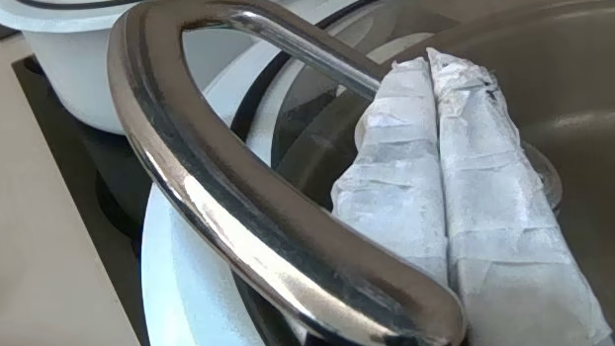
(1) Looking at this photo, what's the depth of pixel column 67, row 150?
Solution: 53.4 cm
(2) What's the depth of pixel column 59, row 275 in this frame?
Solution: 42.6 cm
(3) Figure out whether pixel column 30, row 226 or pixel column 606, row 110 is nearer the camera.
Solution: pixel column 606, row 110
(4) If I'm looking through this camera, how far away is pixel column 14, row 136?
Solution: 56.9 cm
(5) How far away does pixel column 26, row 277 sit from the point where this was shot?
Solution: 43.2 cm
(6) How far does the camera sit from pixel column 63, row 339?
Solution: 38.6 cm
